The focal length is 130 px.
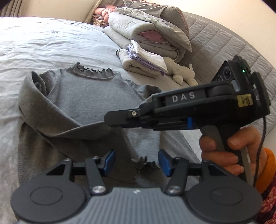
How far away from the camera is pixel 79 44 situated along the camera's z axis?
1.694 ft

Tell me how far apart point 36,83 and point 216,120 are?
0.31m

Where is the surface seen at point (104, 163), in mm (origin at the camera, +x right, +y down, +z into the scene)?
(-27, 36, 102)

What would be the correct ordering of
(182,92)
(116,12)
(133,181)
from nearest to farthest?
(182,92) < (133,181) < (116,12)

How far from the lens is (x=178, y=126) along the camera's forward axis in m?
0.16

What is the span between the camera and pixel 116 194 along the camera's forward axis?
5.9cm

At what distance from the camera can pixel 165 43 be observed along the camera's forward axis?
2.676 feet

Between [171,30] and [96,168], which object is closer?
[96,168]

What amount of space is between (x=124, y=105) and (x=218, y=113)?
24.6cm

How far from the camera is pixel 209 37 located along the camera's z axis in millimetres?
833

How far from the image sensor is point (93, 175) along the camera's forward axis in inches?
3.03

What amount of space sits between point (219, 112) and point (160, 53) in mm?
877

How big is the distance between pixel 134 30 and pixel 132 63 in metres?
0.34

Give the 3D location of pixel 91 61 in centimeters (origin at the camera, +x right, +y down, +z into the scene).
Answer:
(-16.9, -22.6, 42.7)

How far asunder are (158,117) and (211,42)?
116.7cm

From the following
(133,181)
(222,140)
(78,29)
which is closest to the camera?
(222,140)

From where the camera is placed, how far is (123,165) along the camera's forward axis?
19.6 centimetres

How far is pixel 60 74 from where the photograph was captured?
284 mm

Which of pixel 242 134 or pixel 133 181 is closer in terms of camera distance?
pixel 242 134

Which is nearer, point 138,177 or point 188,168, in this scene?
point 188,168

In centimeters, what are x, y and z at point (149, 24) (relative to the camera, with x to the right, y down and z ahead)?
(8.5, -62.8, 65.8)

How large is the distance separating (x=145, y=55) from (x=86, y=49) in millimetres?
273

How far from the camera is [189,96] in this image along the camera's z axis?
10.4 centimetres
